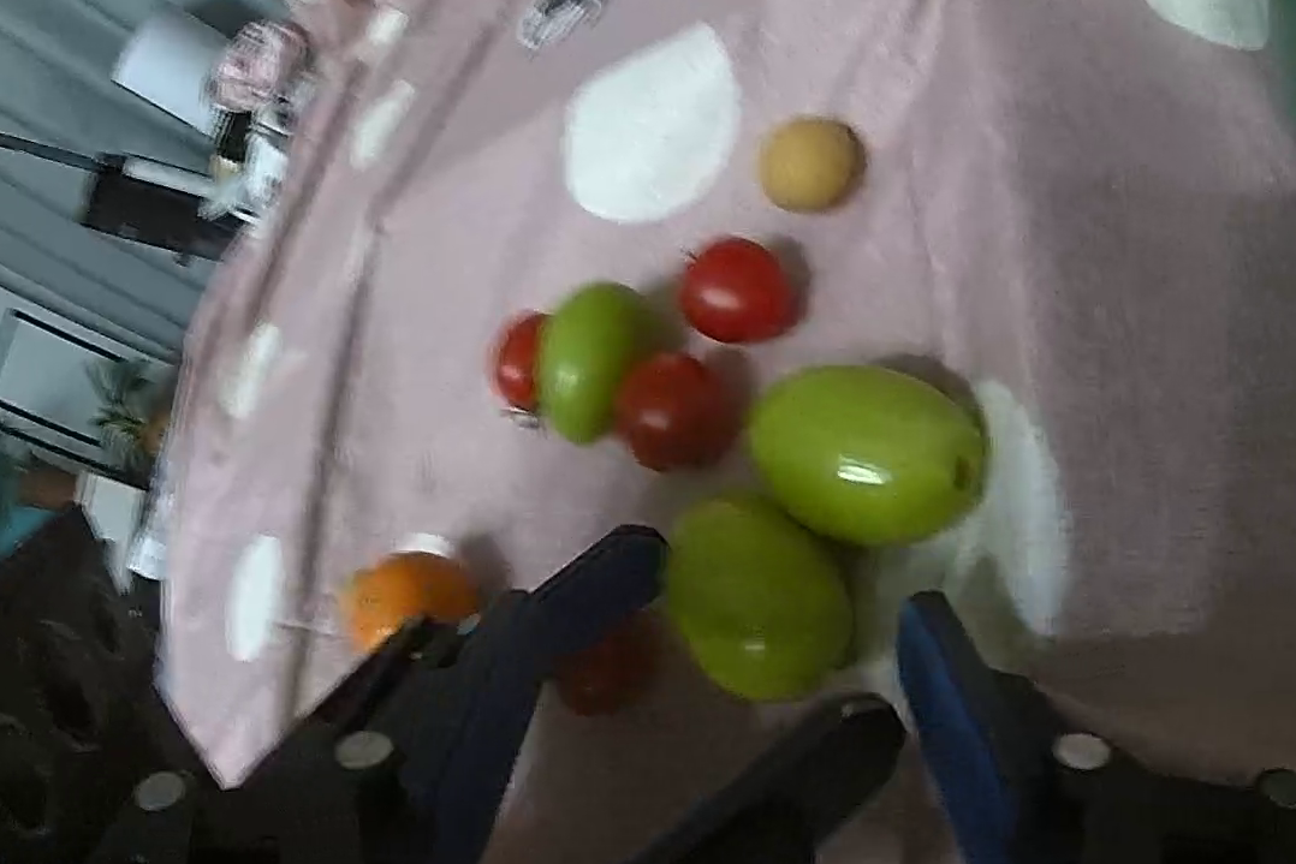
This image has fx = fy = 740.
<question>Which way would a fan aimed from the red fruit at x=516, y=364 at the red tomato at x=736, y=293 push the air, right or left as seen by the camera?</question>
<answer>right</answer>
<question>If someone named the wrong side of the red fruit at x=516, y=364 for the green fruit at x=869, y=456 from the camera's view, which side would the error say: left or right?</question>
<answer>left</answer>
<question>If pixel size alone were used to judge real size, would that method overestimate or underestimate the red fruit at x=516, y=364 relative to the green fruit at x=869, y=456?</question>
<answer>underestimate</answer>
